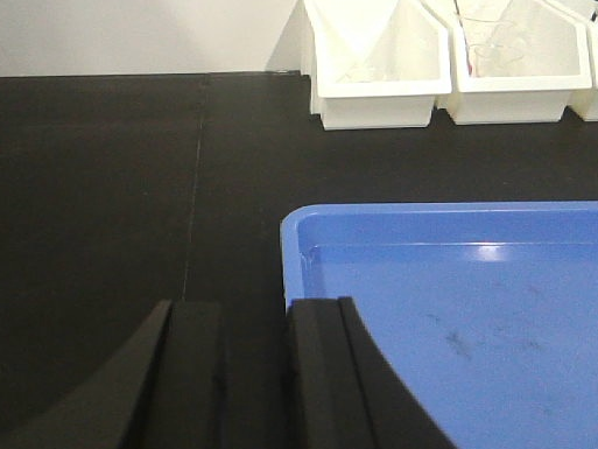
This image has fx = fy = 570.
From the camera, how far is the spot at pixel (x=126, y=430), in millimetres? -> About 73 mm
From the camera, how far is the spot at pixel (x=139, y=5), in millimetres? -> About 767 mm
From the camera, how far is the spot at pixel (x=2, y=423), in millimetres? -> About 359 mm
From the camera, how far is the spot at pixel (x=269, y=196), in millimetres? -> About 577 mm
From the camera, how far is the spot at pixel (x=142, y=276), in millimetres? -> About 476 mm
From the camera, how far is the spot at pixel (x=364, y=352), in millimetres? -> About 98 mm
What's the range from the camera to the spot at pixel (x=128, y=318), in millimetres? -> About 437 mm
What distance is there between the spot at pixel (x=364, y=352) and the spot at pixel (x=142, y=276), in millimetres? -> About 404 mm
